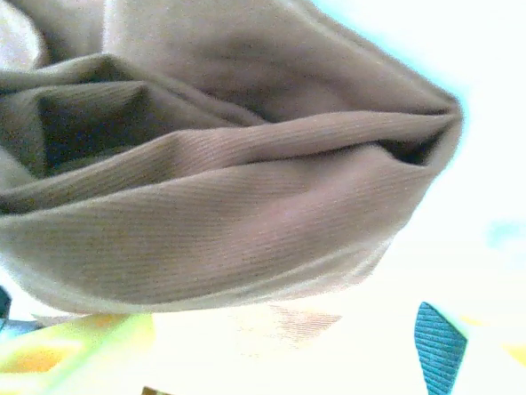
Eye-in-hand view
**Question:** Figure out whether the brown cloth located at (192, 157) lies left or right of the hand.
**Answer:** The side of the gripper that the brown cloth located at (192, 157) is on is the left.

